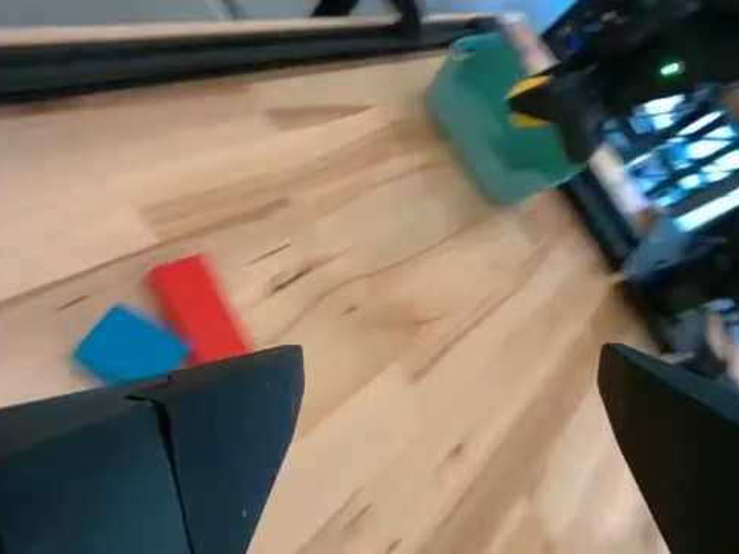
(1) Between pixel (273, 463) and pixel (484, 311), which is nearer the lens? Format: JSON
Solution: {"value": "pixel (273, 463)"}
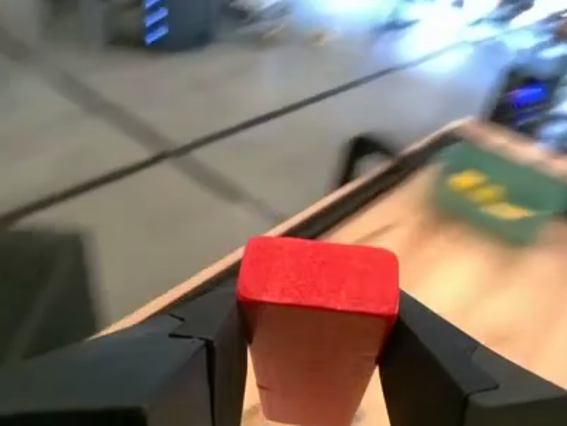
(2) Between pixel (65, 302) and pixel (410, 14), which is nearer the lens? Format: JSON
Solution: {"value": "pixel (65, 302)"}
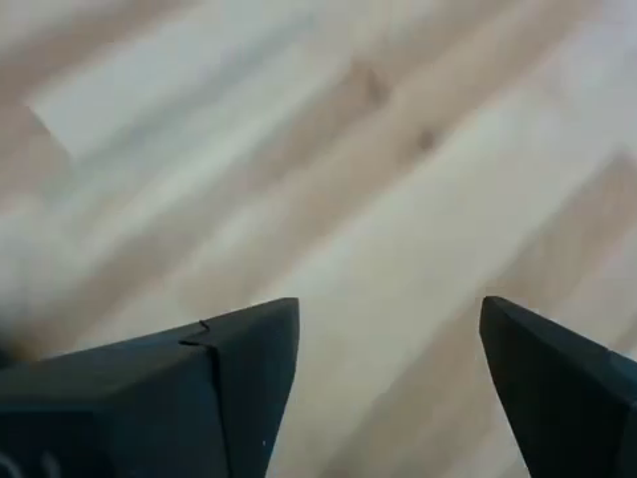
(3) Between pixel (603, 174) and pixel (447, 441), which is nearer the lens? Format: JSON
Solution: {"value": "pixel (447, 441)"}
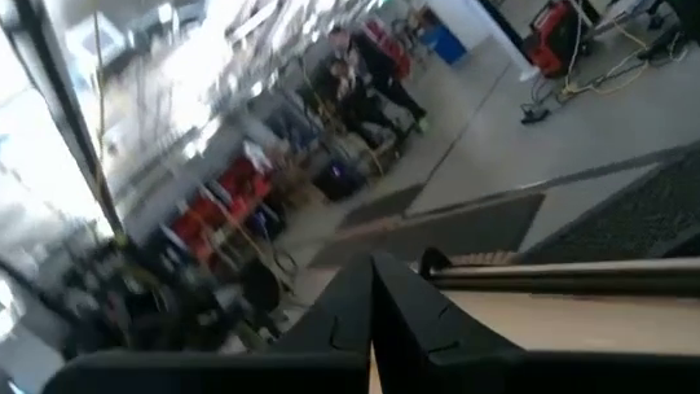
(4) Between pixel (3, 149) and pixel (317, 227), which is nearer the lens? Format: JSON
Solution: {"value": "pixel (3, 149)"}
